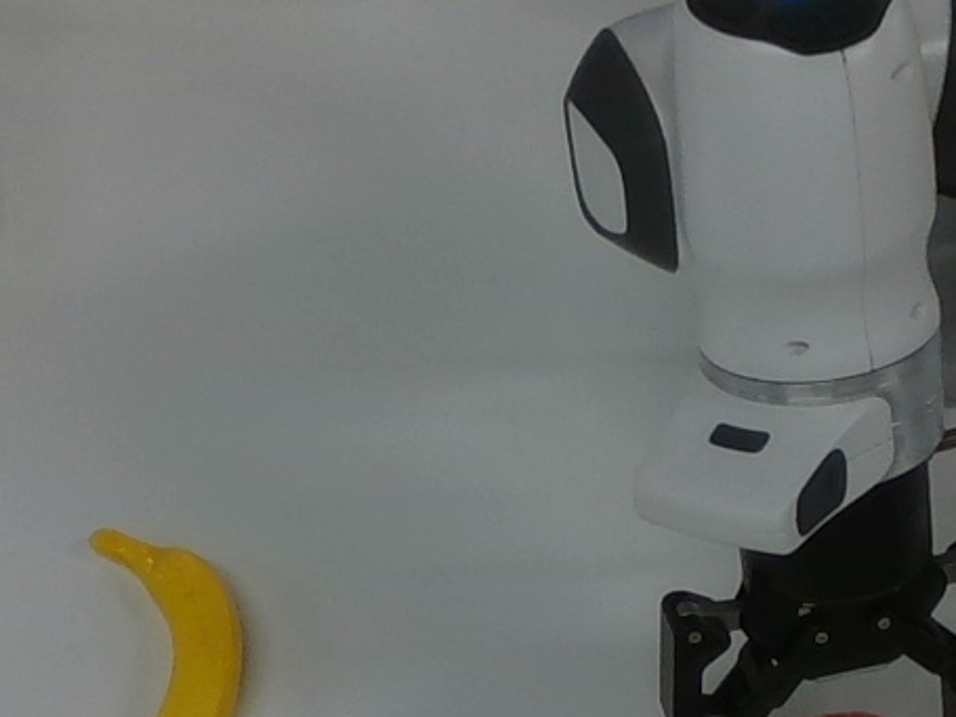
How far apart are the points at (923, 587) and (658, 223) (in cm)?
18.5
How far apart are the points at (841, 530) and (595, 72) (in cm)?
19.4
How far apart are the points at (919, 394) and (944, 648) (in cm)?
13.2
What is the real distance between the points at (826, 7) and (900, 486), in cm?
18.3
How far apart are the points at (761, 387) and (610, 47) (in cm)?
14.6
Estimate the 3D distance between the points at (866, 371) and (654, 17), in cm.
15.2
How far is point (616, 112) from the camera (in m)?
0.681
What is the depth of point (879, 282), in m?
0.640
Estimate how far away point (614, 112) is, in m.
0.681
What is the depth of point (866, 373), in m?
0.652
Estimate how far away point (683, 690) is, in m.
0.756
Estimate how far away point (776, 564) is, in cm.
71.5
